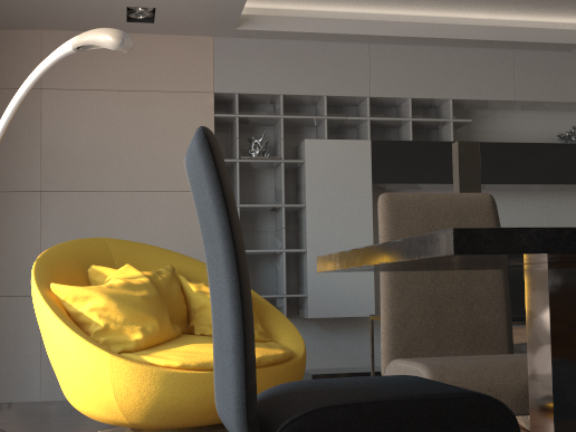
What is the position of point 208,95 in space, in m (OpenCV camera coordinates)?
(-0.55, -0.85, 6.98)

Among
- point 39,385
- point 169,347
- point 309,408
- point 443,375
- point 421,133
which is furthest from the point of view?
point 421,133

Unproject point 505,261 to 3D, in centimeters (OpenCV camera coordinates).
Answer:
(40, 9, 181)

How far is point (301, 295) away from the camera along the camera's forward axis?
697 cm

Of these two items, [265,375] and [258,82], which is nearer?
[265,375]

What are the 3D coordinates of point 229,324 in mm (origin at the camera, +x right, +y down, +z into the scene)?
(-99, 185, 1695)

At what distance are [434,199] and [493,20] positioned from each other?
4.71 meters

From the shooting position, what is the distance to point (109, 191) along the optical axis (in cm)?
719

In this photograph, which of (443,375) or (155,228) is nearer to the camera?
(443,375)

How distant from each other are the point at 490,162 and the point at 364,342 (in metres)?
1.66

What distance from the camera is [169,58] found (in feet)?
22.8

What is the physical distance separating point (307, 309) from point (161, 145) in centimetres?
154

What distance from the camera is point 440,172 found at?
7210mm

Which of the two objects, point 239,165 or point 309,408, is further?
point 239,165

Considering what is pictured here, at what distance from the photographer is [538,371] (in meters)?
1.97

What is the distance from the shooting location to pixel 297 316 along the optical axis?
7.31 metres

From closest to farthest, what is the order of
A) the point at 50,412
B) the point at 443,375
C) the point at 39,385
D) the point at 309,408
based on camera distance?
the point at 309,408 < the point at 443,375 < the point at 50,412 < the point at 39,385

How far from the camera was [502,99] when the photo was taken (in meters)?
7.34

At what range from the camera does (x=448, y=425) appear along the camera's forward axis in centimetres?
170

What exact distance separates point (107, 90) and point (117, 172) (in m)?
0.57

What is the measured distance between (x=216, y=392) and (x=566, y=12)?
590 cm

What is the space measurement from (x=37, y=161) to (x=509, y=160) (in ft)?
11.1

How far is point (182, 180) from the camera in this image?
6.90 meters
